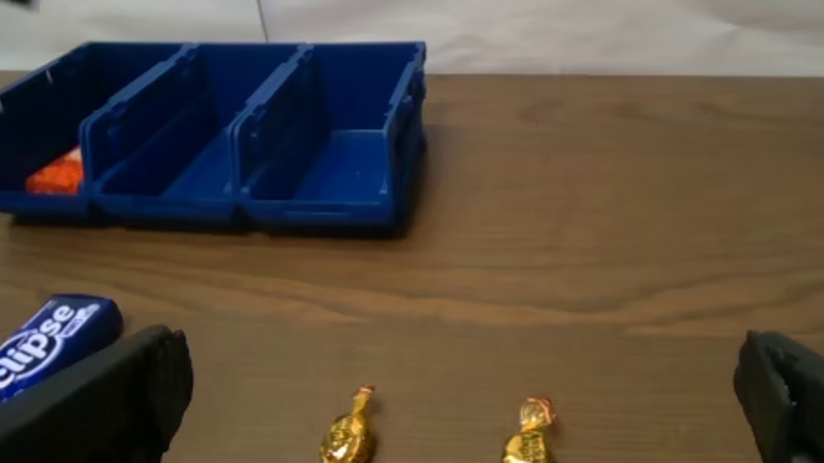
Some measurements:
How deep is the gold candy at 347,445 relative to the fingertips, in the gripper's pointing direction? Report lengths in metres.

0.090 m

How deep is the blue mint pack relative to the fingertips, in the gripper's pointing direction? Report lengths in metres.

0.142 m

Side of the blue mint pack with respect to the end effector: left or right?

left

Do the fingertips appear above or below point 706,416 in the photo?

above

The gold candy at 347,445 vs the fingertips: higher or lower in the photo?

lower

